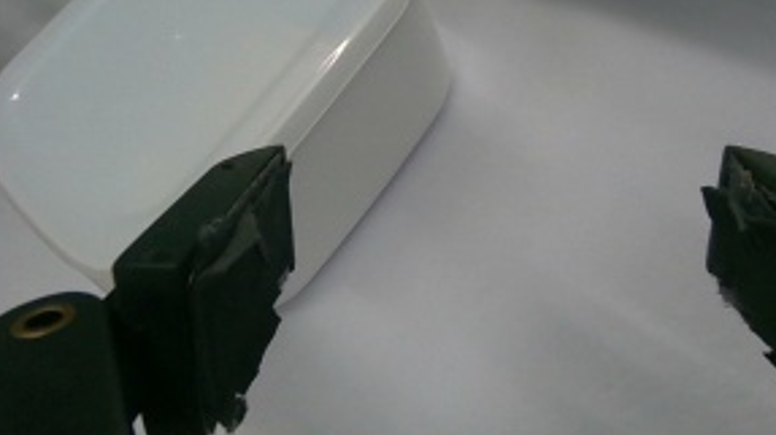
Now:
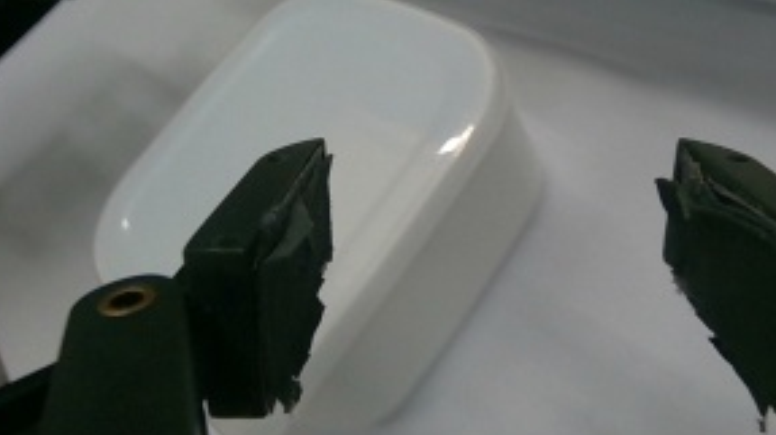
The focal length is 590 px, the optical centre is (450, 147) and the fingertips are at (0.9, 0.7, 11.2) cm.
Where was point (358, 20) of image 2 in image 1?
out of view
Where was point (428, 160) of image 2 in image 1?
[317, 57]
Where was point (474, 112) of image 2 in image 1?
[373, 2]
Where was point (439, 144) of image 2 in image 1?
[331, 41]
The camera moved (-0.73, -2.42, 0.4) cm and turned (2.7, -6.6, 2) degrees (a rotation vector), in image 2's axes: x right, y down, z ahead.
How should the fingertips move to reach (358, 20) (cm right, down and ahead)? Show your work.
Match in image 1: out of view, so can't triangulate
Depth by eye ≈ 19.1 cm
Right of the camera = (x − centre x) × depth / focal length = (358 − 450) × 19.1 / 590 = -3.0 cm
Down from the camera = (y − centre y) × depth / focal length = (20 − 147) × 19.1 / 590 = -4.1 cm
Offset = (right, down, depth) − fingertips = (-3.0, -4.1, 19.1) − (0.9, 0.7, 11.2) = (-3.9, -4.8, 7.9) cm
Between the fingers? no
